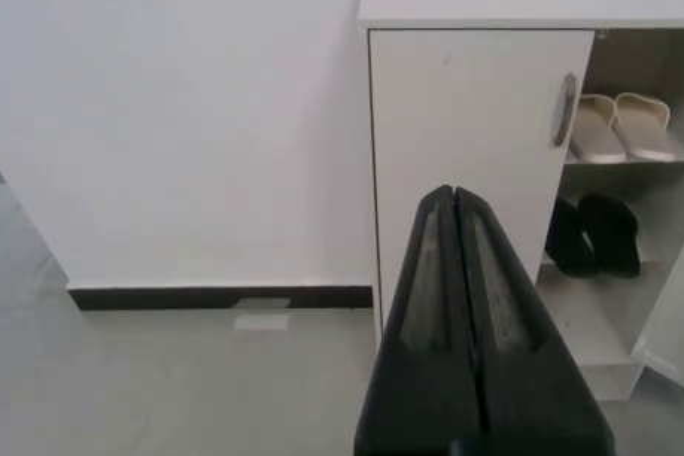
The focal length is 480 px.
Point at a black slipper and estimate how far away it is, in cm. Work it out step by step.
Location: (610, 222)
Endpoints: (592, 243), (637, 226)
Span in the image = √((637 - 592)² + (243 - 226)²) = 48 px
Actual span ≈ 8.7 cm
Depth = focal length · actual span / span in the image = 480 · 8.7 / 48 = 87.0 cm
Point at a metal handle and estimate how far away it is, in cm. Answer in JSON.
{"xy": [570, 78], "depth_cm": 51.8}
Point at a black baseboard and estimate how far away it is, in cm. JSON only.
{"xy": [195, 297], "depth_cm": 109.6}
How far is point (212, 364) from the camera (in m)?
1.015
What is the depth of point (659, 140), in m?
0.695
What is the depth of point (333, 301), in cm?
113.0
